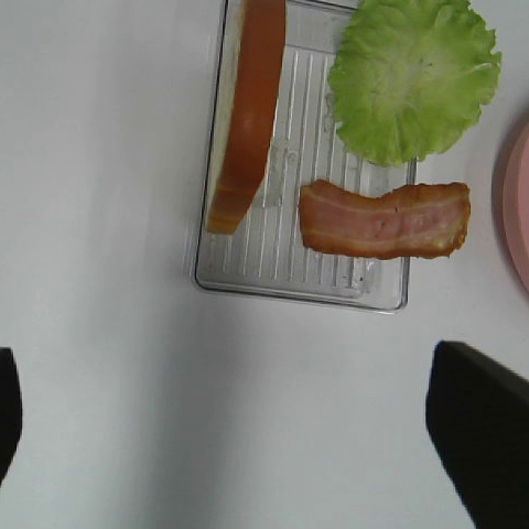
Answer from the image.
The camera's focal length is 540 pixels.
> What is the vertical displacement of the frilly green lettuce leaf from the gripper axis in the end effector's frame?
Around 50 millimetres up, I think.
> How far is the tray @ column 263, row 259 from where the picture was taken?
That's 369 millimetres.
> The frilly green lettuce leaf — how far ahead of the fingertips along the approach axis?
Something like 256 millimetres.
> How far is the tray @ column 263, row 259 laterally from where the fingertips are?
Should be 31 millimetres to the right.
